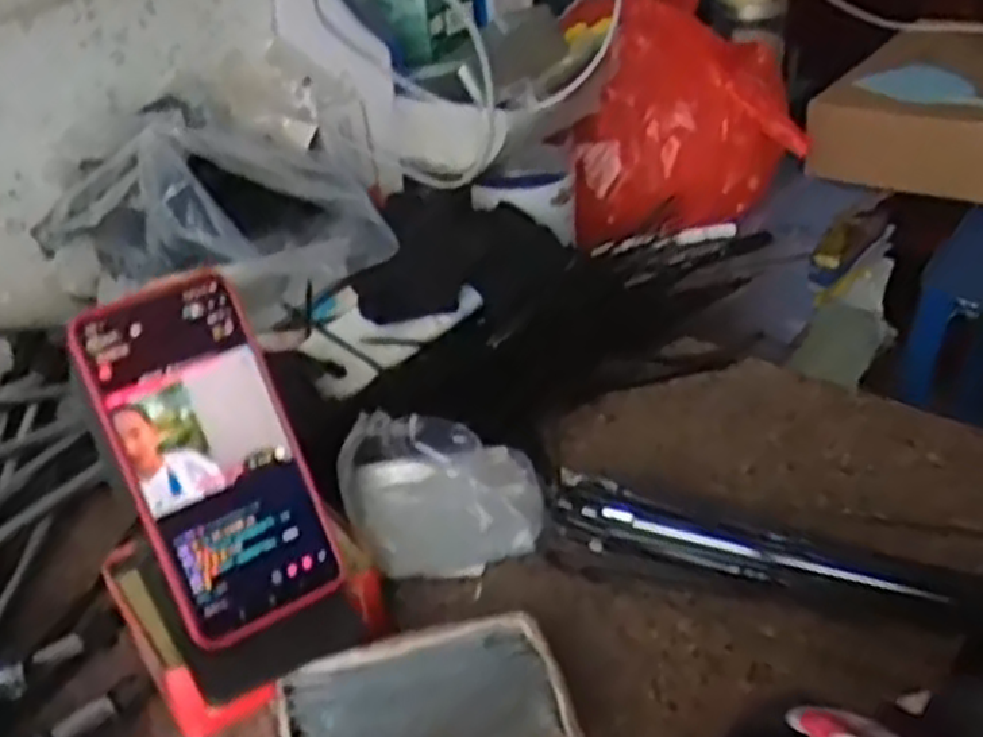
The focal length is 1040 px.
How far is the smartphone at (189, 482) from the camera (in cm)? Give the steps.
Opposite edges: (143, 289), (275, 622)
True size parallel to the image plane ≈ 16.6 cm
Size in the image = √((275 − 143)² + (622 − 289)²) = 358 px
Depth = focal length × true size ÷ size in the image = 1040 × 16.6 ÷ 358 = 48.2 cm
